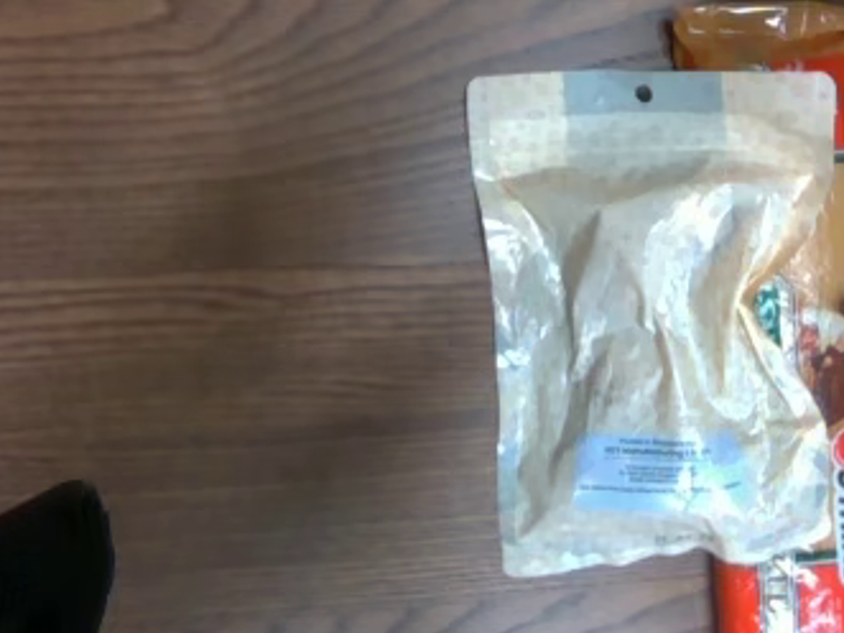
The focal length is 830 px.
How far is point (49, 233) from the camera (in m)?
0.362
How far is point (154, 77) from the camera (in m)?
0.365
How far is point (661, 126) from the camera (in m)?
0.376
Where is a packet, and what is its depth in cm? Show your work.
Location: (651, 172)
Endpoints: (649, 75), (677, 552)
Span in the image = sqrt((677 - 649)^2 + (552 - 75)^2) = 478 px
Real span: about 21.8 cm
Depth = focal length * real span / span in the image = 830 * 21.8 / 478 = 37.9 cm
